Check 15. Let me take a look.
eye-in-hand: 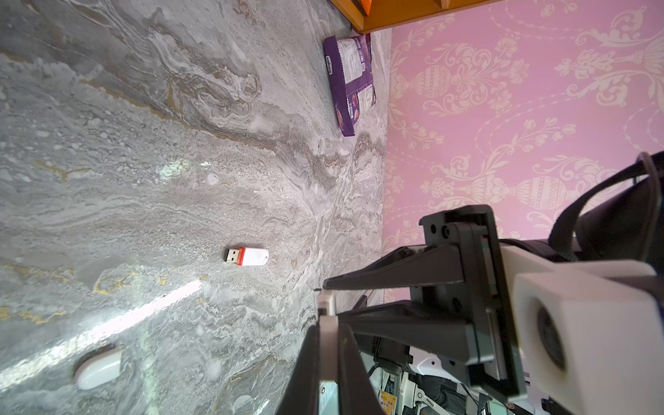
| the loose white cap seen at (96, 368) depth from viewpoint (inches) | 5.6 |
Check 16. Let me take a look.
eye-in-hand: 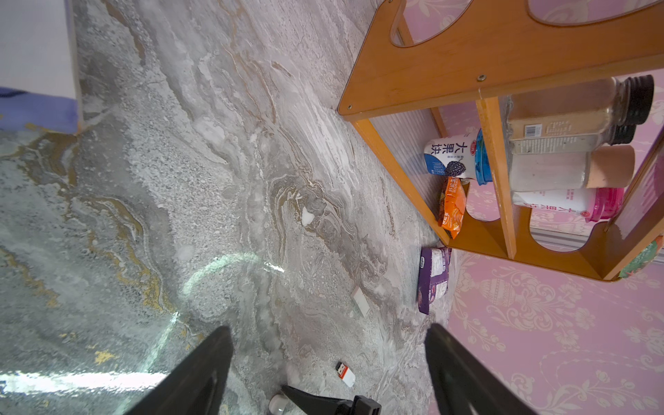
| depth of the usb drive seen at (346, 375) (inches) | 13.7 |
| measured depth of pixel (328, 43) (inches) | 10.7 |
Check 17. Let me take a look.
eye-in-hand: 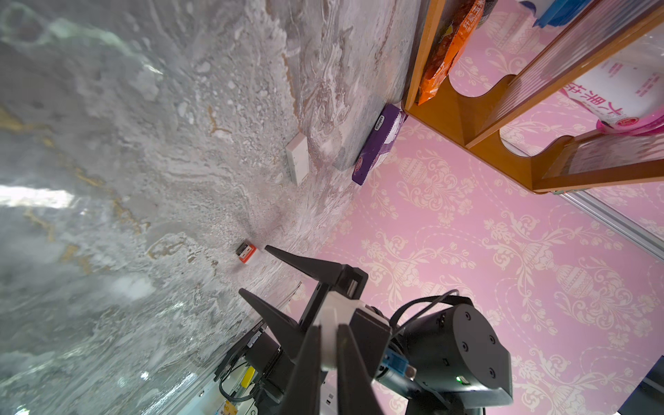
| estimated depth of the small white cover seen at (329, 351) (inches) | 3.2 |
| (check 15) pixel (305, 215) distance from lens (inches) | 13.7 |
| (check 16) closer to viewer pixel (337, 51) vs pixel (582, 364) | pixel (337, 51) |
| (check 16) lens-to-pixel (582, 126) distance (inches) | 9.6 |
